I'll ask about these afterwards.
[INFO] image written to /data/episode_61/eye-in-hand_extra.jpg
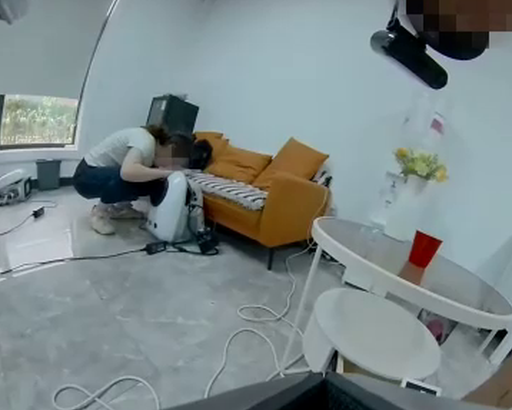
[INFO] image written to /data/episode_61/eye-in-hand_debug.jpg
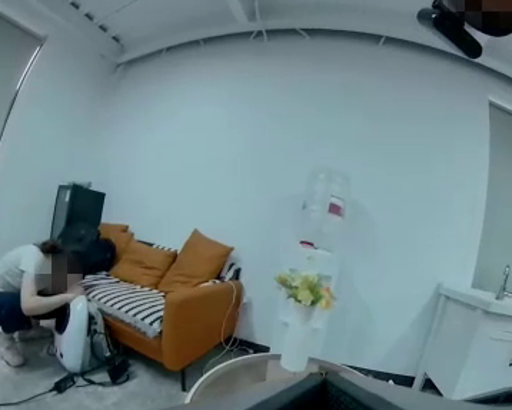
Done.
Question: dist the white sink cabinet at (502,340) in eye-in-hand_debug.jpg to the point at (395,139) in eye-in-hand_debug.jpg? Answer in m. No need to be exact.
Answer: 1.4

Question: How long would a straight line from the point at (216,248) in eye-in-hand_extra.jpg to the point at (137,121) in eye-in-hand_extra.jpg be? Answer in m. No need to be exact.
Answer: 2.2

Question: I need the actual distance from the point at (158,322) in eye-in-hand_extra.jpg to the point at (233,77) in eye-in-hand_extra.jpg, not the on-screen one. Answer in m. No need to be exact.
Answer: 2.3

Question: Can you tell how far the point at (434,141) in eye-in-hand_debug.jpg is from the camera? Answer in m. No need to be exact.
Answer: 1.2

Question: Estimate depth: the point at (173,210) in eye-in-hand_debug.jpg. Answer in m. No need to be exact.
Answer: 1.8

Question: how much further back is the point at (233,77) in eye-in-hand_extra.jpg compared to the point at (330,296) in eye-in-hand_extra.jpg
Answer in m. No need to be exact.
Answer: 1.6

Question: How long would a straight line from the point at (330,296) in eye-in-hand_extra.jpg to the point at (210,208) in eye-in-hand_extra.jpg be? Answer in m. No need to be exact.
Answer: 0.9

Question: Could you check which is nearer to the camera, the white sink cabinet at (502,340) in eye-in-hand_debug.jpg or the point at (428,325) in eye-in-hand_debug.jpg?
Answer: white sink cabinet at (502,340) in eye-in-hand_debug.jpg

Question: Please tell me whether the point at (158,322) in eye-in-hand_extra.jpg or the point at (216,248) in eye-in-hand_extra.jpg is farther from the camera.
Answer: point at (216,248) in eye-in-hand_extra.jpg

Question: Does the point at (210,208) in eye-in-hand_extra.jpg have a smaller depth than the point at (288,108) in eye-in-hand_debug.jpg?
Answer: yep

